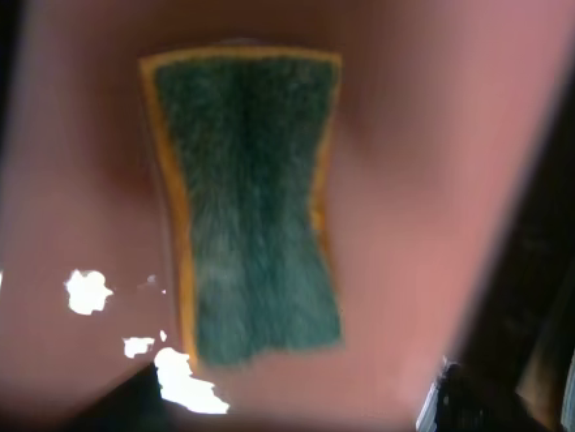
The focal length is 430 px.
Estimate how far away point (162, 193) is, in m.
0.12
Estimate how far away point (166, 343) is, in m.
0.14
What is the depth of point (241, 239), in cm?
11.1
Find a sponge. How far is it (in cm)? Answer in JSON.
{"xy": [241, 98], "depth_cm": 9.9}
